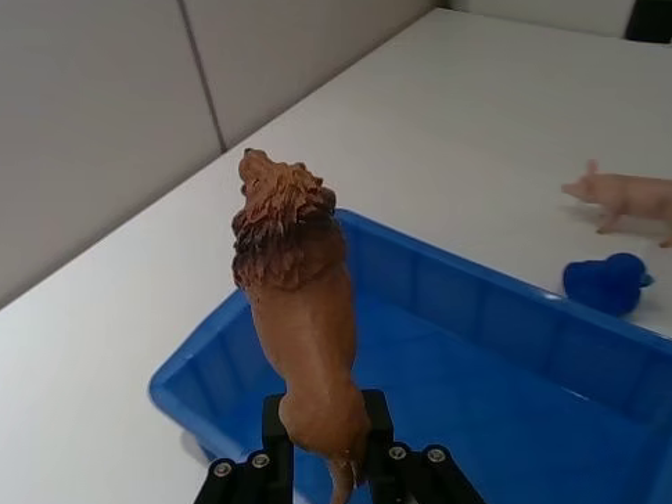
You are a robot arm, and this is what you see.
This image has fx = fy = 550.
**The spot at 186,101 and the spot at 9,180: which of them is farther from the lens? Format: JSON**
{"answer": "spot at 186,101"}

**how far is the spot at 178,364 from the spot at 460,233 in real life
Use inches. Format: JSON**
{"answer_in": 10.1}

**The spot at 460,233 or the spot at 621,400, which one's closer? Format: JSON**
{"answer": "spot at 621,400"}

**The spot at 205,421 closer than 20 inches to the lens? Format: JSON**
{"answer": true}

